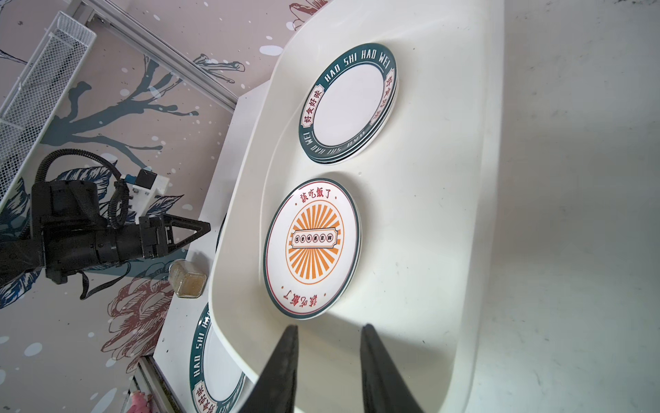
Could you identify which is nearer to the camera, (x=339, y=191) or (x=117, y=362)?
(x=339, y=191)

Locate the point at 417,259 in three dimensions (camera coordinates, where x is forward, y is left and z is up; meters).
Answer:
(0.245, -0.095, -0.055)

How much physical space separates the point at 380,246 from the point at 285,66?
0.333 meters

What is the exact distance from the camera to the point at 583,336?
0.160m

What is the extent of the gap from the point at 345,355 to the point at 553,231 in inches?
8.75

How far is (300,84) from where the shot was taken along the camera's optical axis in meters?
0.432

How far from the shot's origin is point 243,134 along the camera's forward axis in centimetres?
62.5

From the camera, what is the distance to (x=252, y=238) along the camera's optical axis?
36.9 cm

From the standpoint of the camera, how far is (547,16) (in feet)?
0.775

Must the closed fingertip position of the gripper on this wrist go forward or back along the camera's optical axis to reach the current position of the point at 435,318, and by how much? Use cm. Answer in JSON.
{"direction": "forward", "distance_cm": 12.3}

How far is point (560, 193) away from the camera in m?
0.189

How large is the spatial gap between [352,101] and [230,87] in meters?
0.529

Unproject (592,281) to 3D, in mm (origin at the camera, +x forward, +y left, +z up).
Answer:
(165, -189, -51)

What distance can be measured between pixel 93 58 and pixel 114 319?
0.582m

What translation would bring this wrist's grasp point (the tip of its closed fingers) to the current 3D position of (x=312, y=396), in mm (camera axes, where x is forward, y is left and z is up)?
(99, 14, -100)

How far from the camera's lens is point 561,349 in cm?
16.5

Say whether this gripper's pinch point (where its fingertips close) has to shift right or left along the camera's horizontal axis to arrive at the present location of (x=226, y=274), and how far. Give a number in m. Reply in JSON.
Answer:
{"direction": "left", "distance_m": 0.148}

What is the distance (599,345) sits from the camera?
0.510 ft

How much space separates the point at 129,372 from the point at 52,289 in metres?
0.265

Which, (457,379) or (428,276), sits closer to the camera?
(457,379)

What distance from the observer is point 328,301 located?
0.892 feet

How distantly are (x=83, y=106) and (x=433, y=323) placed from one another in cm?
79.0

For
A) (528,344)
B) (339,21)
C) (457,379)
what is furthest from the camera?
(339,21)

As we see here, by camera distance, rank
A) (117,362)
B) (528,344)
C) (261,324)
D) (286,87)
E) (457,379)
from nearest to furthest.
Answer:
(457,379)
(528,344)
(261,324)
(286,87)
(117,362)

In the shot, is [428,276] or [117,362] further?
[117,362]

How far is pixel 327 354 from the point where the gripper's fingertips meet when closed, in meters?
0.200

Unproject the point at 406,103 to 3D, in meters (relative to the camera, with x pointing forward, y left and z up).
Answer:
(0.312, -0.106, 0.126)
